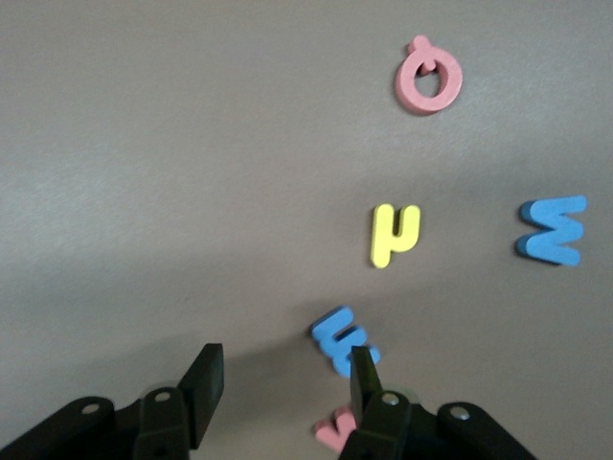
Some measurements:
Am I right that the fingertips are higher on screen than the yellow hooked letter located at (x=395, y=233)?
No.
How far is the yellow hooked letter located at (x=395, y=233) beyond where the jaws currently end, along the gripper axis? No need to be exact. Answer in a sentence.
In the gripper's forward direction, the gap from the tips to the yellow hooked letter located at (x=395, y=233) measures 5 cm.
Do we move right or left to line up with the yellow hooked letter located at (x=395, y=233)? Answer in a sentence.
Horizontally, the yellow hooked letter located at (x=395, y=233) is offset from the gripper to the right.
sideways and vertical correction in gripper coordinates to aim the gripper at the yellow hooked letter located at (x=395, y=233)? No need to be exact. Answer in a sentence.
Aligning the claw with the yellow hooked letter located at (x=395, y=233) in the tool frame takes 6 cm to the right and 6 cm up.
